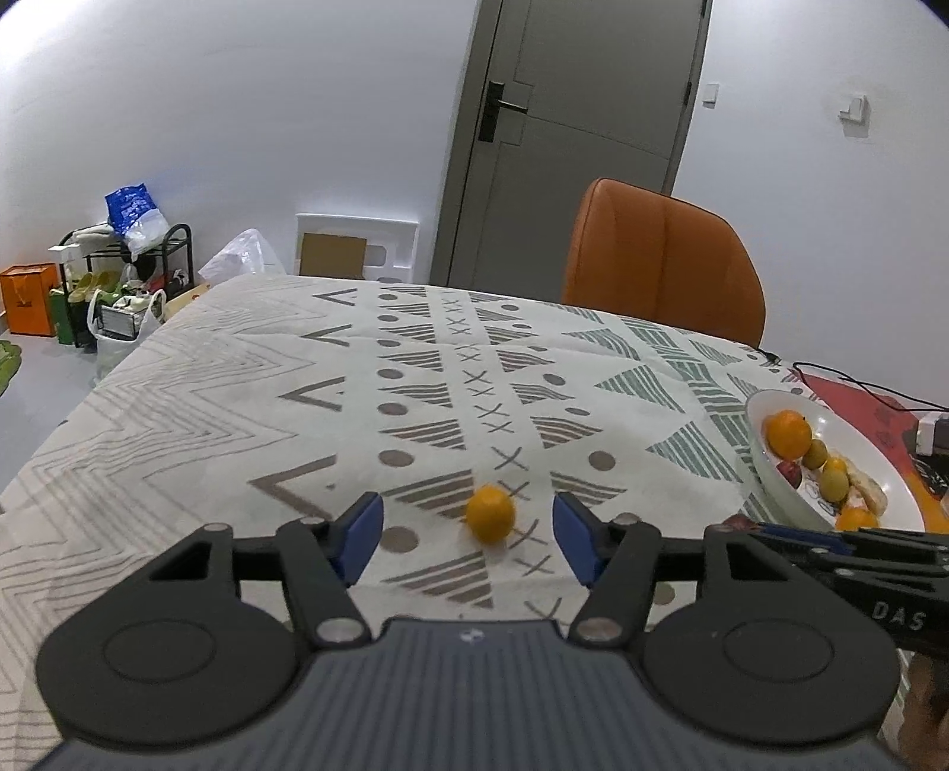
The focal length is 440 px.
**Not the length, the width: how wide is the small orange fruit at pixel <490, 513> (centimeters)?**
Roughly 2.5 cm.

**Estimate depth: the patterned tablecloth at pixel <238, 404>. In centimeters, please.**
Roughly 24.9 cm.

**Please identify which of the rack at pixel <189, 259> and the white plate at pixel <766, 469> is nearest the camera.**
The white plate.

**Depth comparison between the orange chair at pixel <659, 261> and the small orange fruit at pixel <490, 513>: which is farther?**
The orange chair.

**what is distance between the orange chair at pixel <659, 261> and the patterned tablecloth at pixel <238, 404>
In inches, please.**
Roughly 29.4 in.

